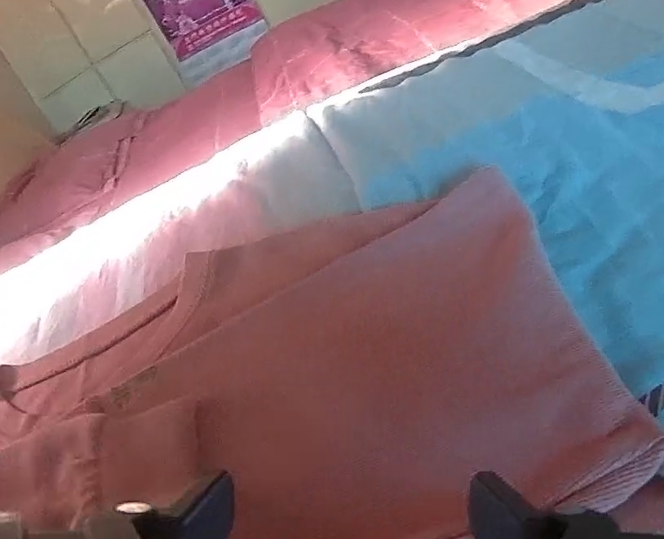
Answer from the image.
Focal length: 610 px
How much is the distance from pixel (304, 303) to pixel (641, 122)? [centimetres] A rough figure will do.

21

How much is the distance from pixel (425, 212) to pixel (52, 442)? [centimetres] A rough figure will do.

24

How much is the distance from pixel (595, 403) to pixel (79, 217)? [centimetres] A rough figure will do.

137

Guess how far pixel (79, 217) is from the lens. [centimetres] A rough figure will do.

136

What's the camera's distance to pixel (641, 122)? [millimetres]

299

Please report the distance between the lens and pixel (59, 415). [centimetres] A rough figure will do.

33

